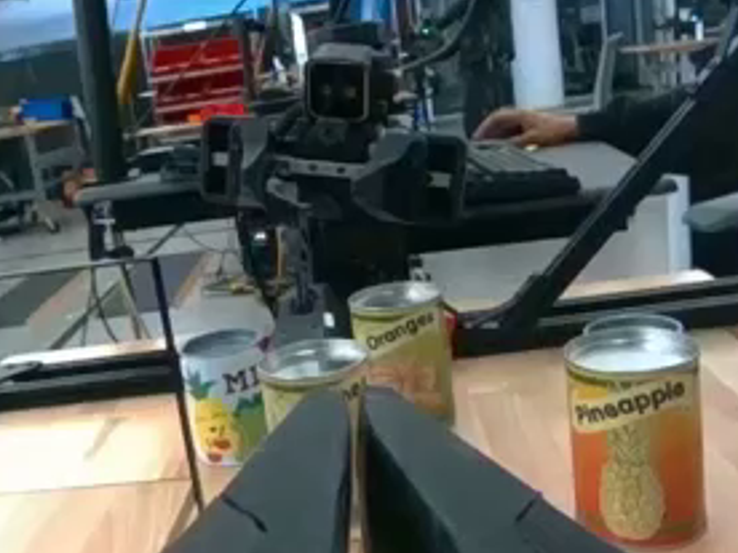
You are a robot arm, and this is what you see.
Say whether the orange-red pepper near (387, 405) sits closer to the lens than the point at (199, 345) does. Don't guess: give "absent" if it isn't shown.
absent
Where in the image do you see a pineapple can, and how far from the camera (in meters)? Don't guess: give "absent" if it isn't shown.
(637, 426), 0.449 m
